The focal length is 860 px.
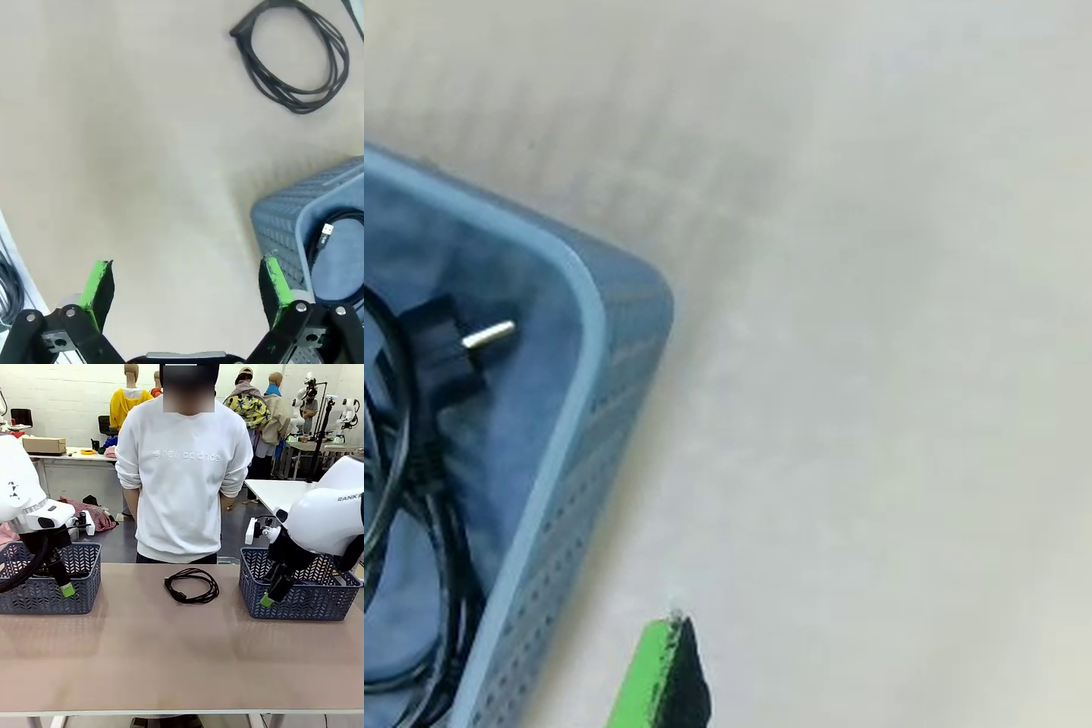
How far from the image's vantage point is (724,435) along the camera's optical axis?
305mm

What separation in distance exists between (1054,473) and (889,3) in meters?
0.18

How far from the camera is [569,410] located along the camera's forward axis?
18.1 cm

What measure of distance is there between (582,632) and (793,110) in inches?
8.35

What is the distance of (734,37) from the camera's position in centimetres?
29.0

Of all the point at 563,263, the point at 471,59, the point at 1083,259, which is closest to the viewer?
the point at 563,263

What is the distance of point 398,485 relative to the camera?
0.27 meters

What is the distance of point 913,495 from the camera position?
0.30 metres

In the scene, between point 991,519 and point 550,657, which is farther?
point 550,657

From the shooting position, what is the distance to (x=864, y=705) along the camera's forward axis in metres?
0.31

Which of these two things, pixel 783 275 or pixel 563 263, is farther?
pixel 783 275

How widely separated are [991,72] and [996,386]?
111mm

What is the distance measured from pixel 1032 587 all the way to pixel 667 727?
0.738 ft

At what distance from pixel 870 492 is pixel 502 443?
0.450ft

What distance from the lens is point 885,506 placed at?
0.30 meters

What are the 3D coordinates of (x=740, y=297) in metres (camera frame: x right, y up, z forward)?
(0.005, 0.024, 0.299)

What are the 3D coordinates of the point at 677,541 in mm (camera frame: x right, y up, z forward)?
(-19, -66, 312)

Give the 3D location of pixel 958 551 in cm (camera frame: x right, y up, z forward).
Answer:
(8.4, -6.8, 29.8)

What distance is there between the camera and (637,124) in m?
0.30

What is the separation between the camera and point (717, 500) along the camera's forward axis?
308 mm

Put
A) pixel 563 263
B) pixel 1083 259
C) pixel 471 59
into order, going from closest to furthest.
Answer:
pixel 563 263, pixel 1083 259, pixel 471 59

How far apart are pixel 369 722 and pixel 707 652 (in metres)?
0.16

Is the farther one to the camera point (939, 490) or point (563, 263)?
point (939, 490)
